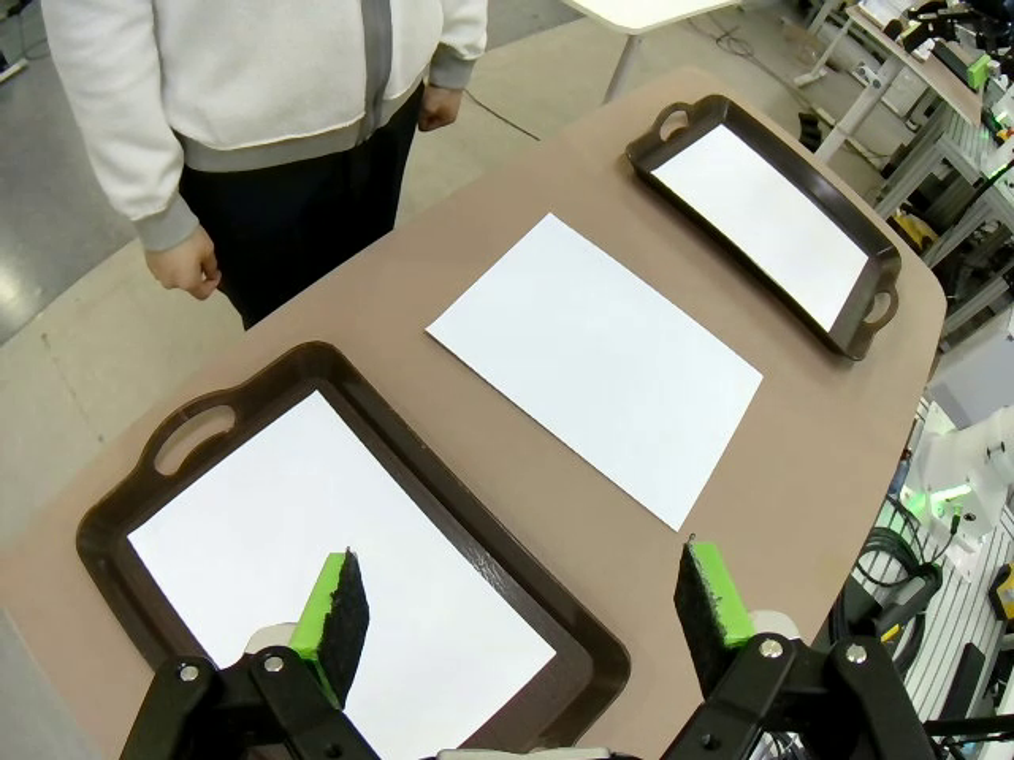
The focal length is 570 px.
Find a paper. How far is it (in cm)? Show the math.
Location: (599, 360)
Edges: (489, 271), (721, 455)
Size in the image = sqrt((721 - 489)^2 + (455 - 271)^2) = 296 px
Physical size: about 29.6 cm
Distance from the camera = focal length * physical size / size in the image = 570 * 29.6 / 296 = 57.0 cm
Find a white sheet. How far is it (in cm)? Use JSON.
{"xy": [731, 186], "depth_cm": 70.3}
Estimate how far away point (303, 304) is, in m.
0.516
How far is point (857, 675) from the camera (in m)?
0.086
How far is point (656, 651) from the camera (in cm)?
44.7
